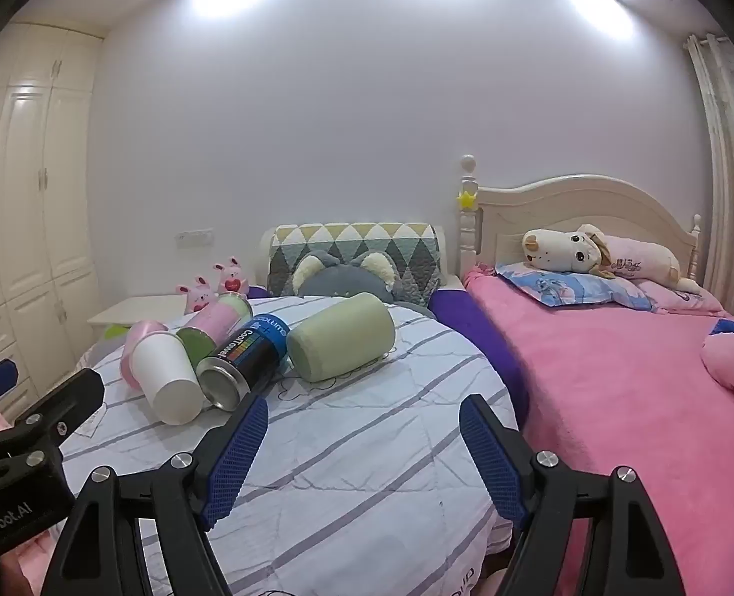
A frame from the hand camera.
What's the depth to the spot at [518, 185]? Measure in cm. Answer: 118.9
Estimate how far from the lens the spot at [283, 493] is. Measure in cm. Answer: 17.6
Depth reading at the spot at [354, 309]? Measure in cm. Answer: 33.2
